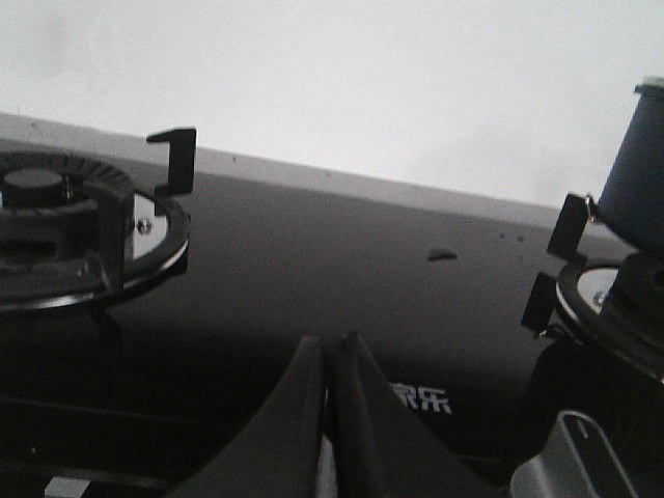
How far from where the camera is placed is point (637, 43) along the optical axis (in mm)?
523

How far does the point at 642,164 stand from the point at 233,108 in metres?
0.382

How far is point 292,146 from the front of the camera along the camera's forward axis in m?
0.556

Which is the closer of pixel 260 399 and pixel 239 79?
pixel 260 399

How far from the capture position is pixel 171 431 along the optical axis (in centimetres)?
20.0

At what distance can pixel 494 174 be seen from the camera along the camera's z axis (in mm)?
572

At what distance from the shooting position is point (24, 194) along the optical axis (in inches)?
11.81

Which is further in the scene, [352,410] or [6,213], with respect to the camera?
[6,213]

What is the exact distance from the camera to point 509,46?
520mm

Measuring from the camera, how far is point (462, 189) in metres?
0.578

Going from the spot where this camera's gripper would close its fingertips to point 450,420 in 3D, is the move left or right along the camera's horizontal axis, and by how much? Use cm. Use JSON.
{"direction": "right", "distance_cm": 5.3}

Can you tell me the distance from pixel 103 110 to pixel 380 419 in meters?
0.545

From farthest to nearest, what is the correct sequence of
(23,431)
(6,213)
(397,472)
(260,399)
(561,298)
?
(561,298)
(6,213)
(260,399)
(23,431)
(397,472)

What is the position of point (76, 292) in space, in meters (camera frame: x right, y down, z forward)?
(-0.129, 0.032, 0.260)

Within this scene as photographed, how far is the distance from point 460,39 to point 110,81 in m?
0.358

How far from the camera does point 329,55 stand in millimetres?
520

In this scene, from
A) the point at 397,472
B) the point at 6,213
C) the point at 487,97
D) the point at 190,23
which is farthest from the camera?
the point at 487,97

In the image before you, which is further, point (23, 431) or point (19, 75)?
point (19, 75)

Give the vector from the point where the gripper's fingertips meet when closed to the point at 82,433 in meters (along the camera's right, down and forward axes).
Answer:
(-0.093, 0.043, 0.076)

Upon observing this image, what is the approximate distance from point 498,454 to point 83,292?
0.210 metres

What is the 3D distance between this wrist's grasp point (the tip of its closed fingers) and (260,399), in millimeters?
118

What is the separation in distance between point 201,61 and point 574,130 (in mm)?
398

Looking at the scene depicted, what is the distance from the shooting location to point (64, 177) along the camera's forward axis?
0.331 meters

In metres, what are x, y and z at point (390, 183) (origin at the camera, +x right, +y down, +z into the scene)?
(0.063, -0.050, 0.558)

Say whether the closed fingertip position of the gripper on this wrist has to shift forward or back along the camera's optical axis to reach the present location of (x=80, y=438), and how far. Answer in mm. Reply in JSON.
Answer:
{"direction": "forward", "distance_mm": 74}

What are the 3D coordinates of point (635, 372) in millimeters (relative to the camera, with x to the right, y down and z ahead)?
(171, 81, 291)

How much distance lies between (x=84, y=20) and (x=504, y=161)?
0.456 metres
